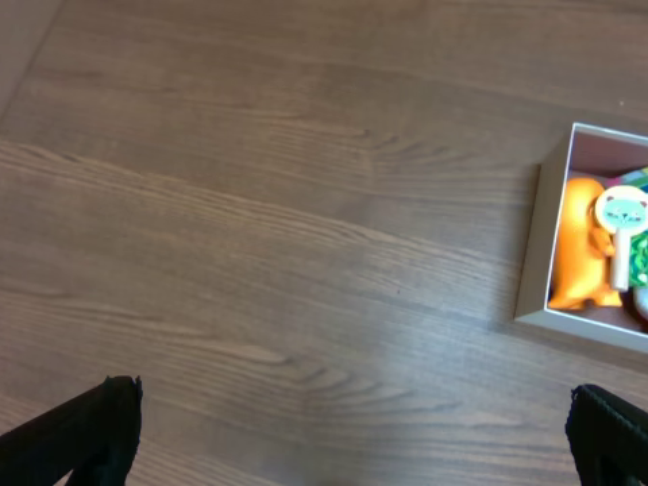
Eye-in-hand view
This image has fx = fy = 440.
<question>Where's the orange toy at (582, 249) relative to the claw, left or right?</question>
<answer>From what I can see, right.</answer>
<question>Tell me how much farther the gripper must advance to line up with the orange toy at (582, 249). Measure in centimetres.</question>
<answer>Approx. 31.0 centimetres.</answer>
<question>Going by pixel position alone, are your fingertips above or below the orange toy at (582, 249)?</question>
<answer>The fingertips appear below the orange toy at (582, 249) in the 2D image.</answer>
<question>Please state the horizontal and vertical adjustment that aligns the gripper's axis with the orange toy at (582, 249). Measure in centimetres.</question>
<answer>Go 21.8 centimetres to the right and 11.9 centimetres down.</answer>
